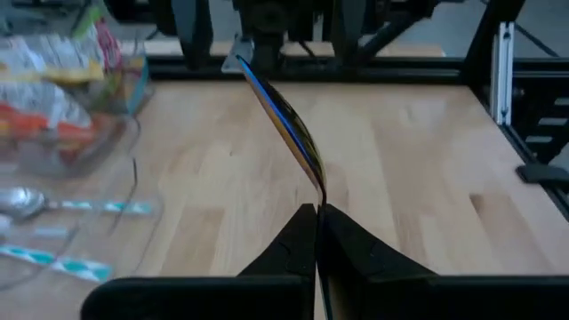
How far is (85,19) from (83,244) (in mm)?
347

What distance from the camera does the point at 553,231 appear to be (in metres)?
0.30

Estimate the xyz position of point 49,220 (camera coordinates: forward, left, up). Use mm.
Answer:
(322, 269, -65)

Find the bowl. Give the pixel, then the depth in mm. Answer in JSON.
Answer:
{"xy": [302, 144], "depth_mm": 96}

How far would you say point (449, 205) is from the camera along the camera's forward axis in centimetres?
32.3

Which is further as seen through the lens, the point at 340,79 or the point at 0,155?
the point at 340,79

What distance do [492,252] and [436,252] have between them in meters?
0.05

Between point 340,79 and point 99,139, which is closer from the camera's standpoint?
point 99,139

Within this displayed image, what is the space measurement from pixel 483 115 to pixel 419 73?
128 mm

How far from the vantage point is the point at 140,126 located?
1.441 feet

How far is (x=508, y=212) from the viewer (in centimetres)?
31.4

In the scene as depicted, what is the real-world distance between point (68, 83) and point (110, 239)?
0.712ft

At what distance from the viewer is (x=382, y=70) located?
51.5 cm

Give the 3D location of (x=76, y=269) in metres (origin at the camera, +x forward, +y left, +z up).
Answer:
(0.280, 0.206, -0.105)

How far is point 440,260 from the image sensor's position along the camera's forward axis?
27.8cm

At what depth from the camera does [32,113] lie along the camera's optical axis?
12.51 inches

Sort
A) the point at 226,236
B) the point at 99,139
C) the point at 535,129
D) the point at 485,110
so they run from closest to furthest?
the point at 226,236 < the point at 99,139 < the point at 485,110 < the point at 535,129

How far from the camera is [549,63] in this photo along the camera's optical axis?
51.5 centimetres
